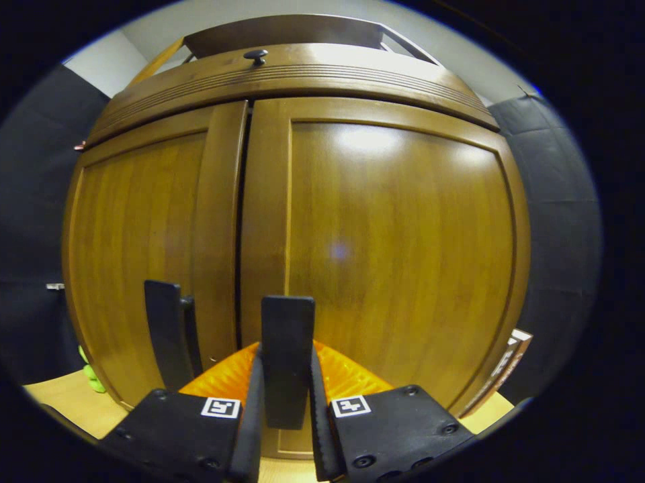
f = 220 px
Prompt: What is the distance between the surface at x=233, y=88 and the surface at x=336, y=135, measured point to point? I need it in cm.
Response: 12.3 cm.

Prompt: What is the distance between the surface at x=297, y=282 and the surface at x=383, y=357, measured point to point? I need it in cm.
Response: 10.0 cm.

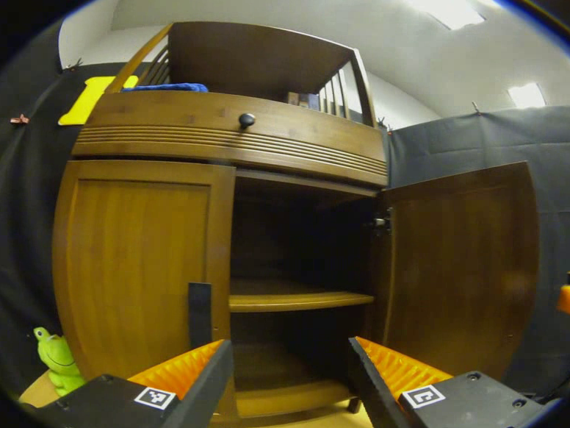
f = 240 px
Prompt: What is the distance between the surface at x=341, y=284 and the surface at x=366, y=240, measured point to point? I need it in cm.
Response: 14.6 cm.

Prompt: What is the distance between the surface at x=143, y=359 and the surface at x=343, y=393, measured point to point? I need it in cm.
Response: 45.2 cm.

